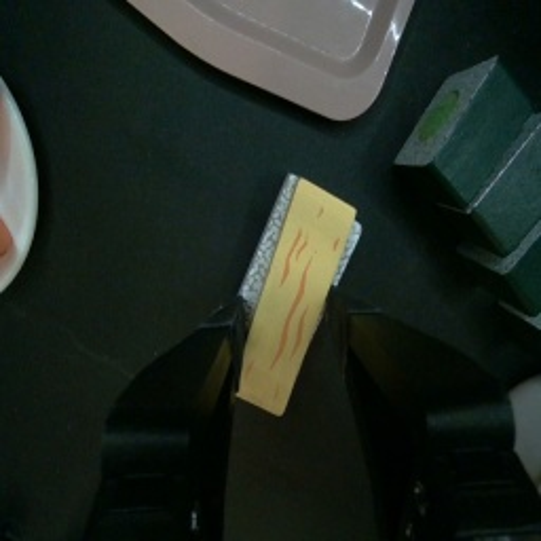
Give the depth of the black table at column 127, row 233 relative to the camera. (Unit: cm) Just the number. 15.5
Identify the one closer to the camera: the spot at column 358, row 134 or the spot at column 465, row 75. spot at column 465, row 75
how far is the spot at column 85, row 256 from the black table at column 127, row 233 in real life
(Unit: cm) Just the number. 2.3
Estimate depth: the egg sushi at column 301, row 318. (Unit: cm) Just the number. 13.6
Please give distance of the pink tray at column 296, row 47 from the spot at column 465, row 75. (Unit: cm) Just the number. 6.8
Tell me the distance between the camera and the pink tray at column 296, row 47. (Unit: cm) Just the number. 13.9
What's the depth to the spot at column 491, row 282 (cm)? Just the number. 14.4
How far does the spot at column 358, row 134 sit from the egg sushi at column 301, row 318 (cm)? Just the number. 6.8
